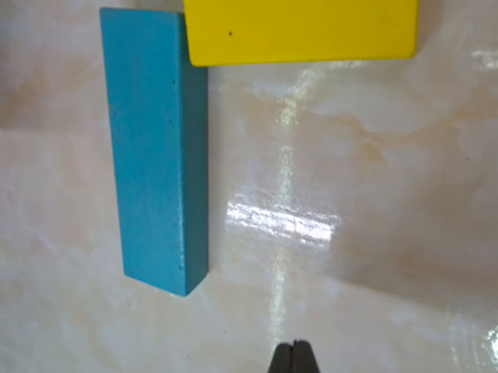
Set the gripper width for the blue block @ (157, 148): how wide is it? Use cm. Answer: 3.3 cm
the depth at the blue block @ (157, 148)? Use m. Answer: 0.112 m
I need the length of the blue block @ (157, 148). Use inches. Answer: 3.5 in
